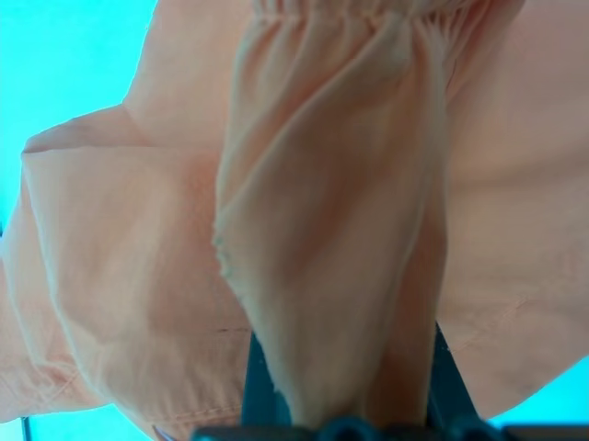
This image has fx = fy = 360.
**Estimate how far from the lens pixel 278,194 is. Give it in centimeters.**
9.8

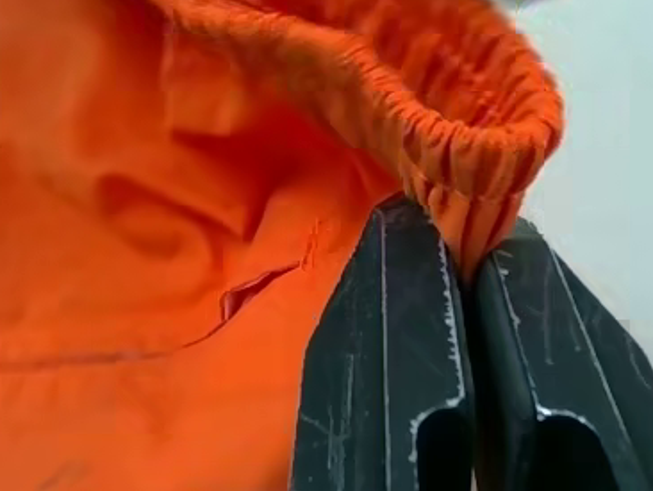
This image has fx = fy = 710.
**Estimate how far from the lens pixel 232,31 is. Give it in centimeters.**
10.8

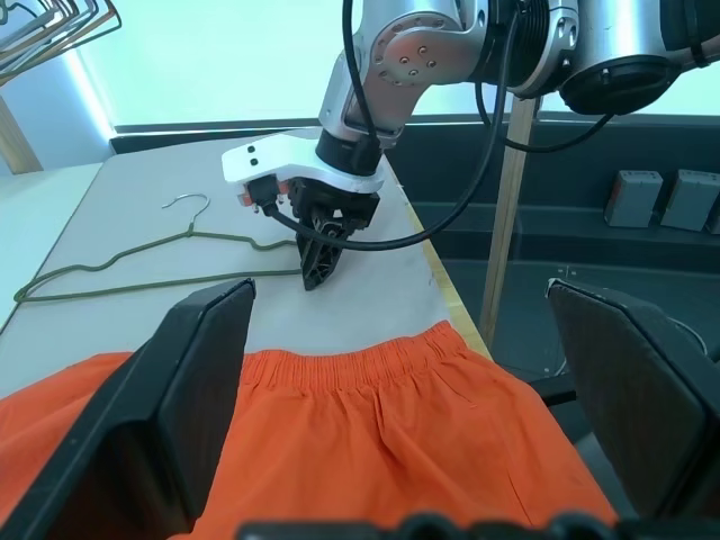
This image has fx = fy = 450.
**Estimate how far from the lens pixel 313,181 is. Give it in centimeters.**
34.3

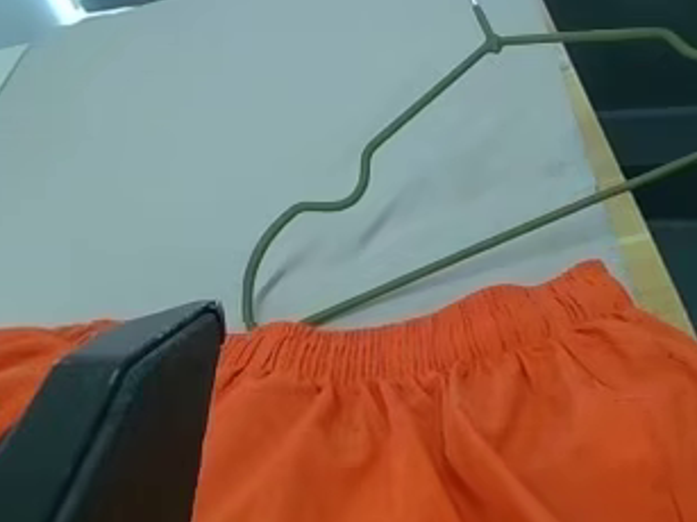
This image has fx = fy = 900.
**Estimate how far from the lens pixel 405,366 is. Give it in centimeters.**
31.3

